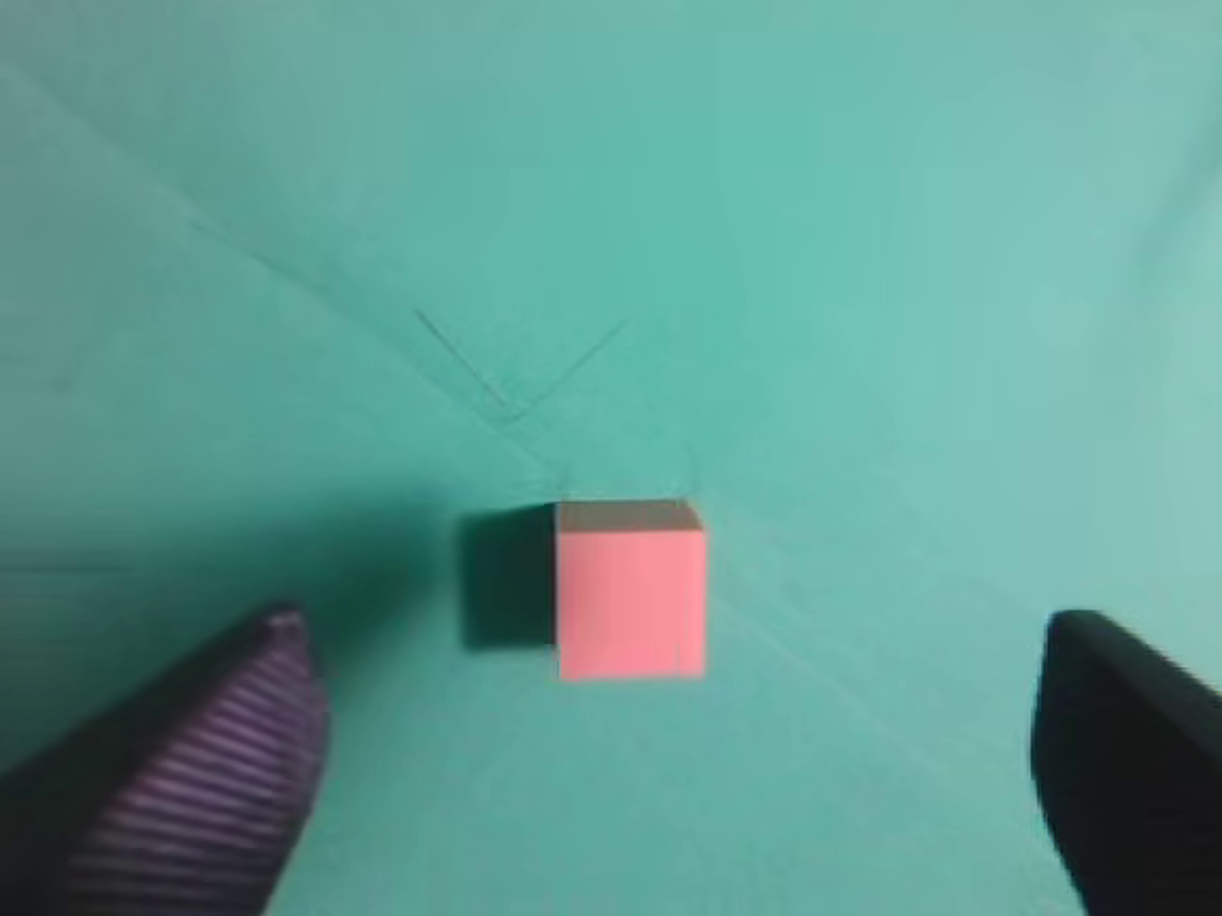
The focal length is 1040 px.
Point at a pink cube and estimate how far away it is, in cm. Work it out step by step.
Position in the image: (630, 555)
Opposite edges: (557, 590), (704, 590)
Apparent size = 704 - 557 = 147 px
Actual size ~ 2.9 cm
Depth = focal length * actual size / apparent size = 1040 * 2.9 / 147 = 20.5 cm
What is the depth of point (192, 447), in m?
0.218
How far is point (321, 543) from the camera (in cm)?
22.4
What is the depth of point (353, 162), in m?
0.213
